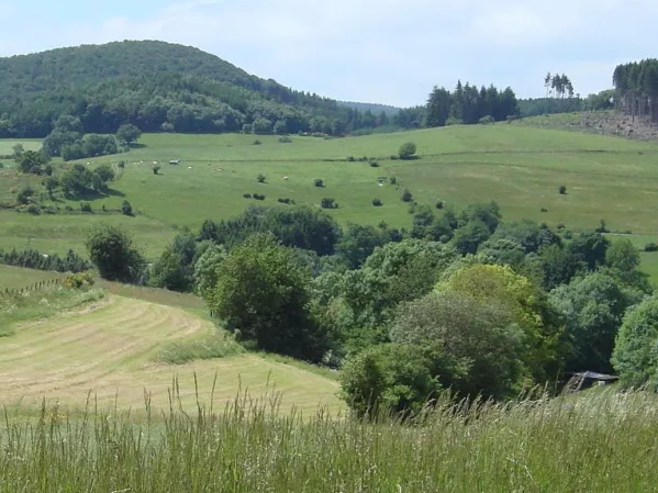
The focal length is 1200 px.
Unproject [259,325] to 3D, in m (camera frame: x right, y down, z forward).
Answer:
(-3.81, 4.33, 65.67)

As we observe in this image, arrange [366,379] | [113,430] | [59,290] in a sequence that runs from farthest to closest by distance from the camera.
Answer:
1. [59,290]
2. [366,379]
3. [113,430]

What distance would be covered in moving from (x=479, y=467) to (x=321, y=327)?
206ft

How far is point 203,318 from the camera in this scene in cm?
6905

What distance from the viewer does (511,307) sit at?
7340cm

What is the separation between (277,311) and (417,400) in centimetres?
2726

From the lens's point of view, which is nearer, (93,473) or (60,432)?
(93,473)

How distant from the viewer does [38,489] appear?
585 centimetres

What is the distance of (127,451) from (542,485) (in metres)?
2.45

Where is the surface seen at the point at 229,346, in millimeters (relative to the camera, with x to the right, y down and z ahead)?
(-4935, 4940, 59051)

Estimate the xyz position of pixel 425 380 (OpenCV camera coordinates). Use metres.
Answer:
(3.15, 4.52, 41.28)

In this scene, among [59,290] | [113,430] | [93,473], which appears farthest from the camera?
[59,290]

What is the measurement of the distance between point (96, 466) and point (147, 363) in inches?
1778

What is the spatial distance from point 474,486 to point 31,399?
27638mm

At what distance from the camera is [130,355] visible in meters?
52.2

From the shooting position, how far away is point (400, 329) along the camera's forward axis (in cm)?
5892

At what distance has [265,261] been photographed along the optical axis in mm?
66349

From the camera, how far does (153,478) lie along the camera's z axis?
20.7 ft

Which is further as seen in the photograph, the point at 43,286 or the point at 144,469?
the point at 43,286

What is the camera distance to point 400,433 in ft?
28.7

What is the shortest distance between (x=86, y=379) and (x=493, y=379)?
2186 cm

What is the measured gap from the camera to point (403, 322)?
195 ft

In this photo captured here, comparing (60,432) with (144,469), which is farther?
(60,432)
